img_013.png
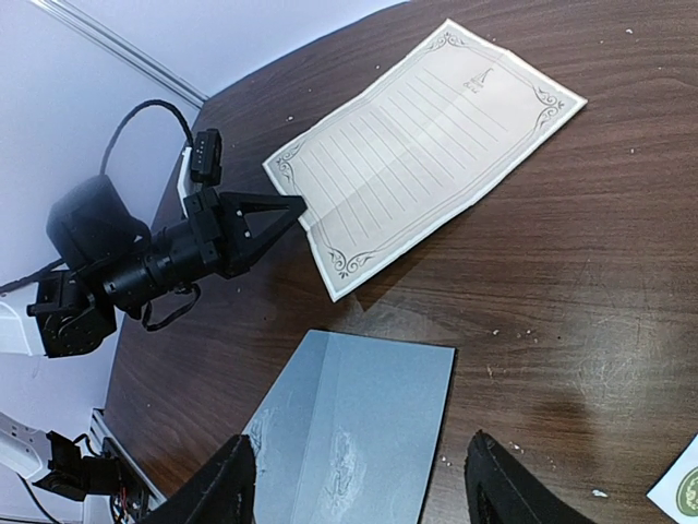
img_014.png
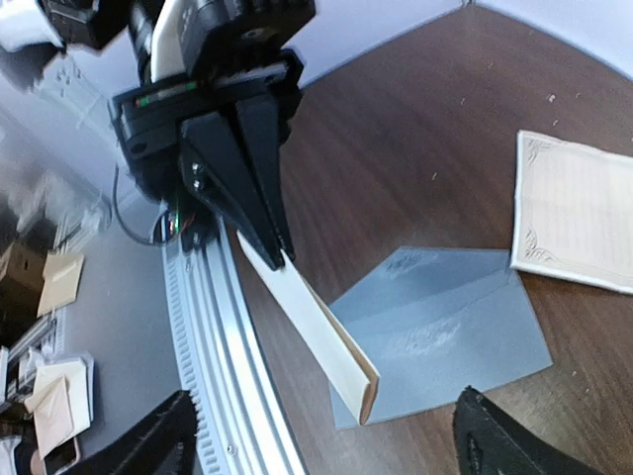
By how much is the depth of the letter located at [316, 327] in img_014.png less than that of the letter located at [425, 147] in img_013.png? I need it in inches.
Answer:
6.3
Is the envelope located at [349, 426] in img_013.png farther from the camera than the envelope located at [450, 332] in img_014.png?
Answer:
no
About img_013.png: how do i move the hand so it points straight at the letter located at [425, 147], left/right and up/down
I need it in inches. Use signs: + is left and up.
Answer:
[-2.4, 2.0]
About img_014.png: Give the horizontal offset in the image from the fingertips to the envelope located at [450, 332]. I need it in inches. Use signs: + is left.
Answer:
-4.9
